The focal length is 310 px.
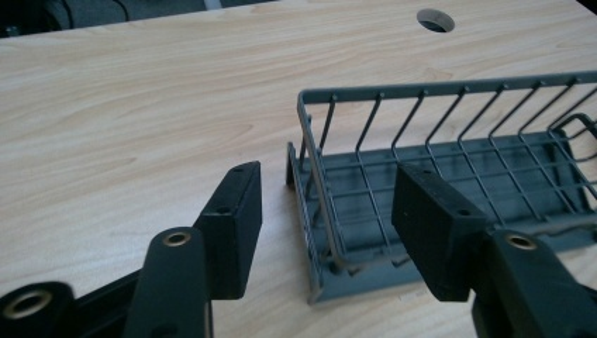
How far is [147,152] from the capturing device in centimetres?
24.4

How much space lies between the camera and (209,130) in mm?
261

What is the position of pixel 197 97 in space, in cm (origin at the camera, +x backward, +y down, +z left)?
(-27.8, -6.4, 9.1)

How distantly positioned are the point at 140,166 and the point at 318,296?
0.543 feet

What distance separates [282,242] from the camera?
0.22 m

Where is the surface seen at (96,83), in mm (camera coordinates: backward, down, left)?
(-274, -77, 182)

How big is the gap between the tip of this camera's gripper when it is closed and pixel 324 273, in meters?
0.10

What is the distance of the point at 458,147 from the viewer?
0.27m

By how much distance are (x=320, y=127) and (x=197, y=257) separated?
0.737 ft

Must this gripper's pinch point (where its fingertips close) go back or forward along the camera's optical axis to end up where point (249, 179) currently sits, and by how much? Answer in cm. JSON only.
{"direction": "back", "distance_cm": 2.0}

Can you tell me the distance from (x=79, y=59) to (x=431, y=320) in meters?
0.37

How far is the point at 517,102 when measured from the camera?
0.32m

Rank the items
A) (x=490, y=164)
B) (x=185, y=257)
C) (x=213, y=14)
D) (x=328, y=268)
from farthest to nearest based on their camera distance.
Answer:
1. (x=213, y=14)
2. (x=490, y=164)
3. (x=328, y=268)
4. (x=185, y=257)

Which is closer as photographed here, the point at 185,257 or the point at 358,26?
the point at 185,257

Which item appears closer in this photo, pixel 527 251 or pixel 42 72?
pixel 527 251

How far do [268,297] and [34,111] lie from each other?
0.802 feet

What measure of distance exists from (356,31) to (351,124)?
0.459ft

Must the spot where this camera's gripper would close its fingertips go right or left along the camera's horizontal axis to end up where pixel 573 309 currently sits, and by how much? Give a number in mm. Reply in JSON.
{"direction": "right", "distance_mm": 34}

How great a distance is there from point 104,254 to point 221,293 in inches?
6.57

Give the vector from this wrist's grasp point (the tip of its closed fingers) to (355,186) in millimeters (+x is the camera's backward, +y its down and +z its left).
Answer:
(-131, 8, -36)

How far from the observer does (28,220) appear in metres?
0.21

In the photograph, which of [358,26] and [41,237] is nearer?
[41,237]

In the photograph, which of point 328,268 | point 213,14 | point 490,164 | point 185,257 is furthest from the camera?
point 213,14

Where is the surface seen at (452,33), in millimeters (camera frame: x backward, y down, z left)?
(-371, -166, -191)

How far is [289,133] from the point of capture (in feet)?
0.88

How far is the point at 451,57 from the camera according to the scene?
13.66 inches

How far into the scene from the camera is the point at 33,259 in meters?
0.20
